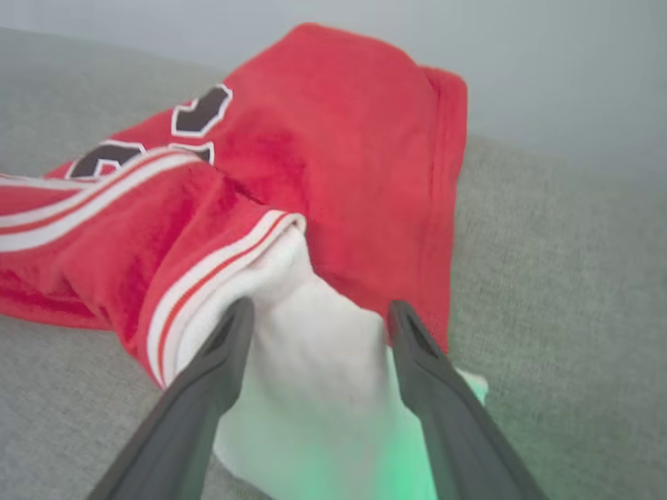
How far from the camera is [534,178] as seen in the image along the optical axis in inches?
7.56

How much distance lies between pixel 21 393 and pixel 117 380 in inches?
1.65

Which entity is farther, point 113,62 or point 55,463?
point 113,62

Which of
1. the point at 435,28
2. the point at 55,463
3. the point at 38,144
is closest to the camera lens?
the point at 55,463

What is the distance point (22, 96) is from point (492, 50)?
0.379 meters

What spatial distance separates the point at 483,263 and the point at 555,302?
3.3cm

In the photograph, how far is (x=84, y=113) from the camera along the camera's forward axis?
0.215 meters

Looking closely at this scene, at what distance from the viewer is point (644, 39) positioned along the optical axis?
26.1 centimetres

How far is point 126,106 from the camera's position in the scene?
218 millimetres

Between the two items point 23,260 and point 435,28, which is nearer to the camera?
point 23,260

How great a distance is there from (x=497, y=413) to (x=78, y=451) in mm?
161

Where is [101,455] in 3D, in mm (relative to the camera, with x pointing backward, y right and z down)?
(-124, -88, 78)

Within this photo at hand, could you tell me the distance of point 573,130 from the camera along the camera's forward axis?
0.346 metres

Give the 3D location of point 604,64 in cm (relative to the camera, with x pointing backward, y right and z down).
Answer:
(-28.7, 22.2, -15.3)

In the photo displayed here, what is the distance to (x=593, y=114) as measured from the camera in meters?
0.324

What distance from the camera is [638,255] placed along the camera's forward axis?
170mm

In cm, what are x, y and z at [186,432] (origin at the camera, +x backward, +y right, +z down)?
(-6.5, -2.8, 3.5)

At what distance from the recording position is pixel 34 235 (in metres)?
0.134

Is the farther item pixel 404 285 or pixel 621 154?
pixel 621 154

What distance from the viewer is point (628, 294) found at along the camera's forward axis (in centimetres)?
15.9

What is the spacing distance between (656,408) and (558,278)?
6.0 cm

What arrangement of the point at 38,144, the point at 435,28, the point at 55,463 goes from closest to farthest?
the point at 55,463 → the point at 38,144 → the point at 435,28
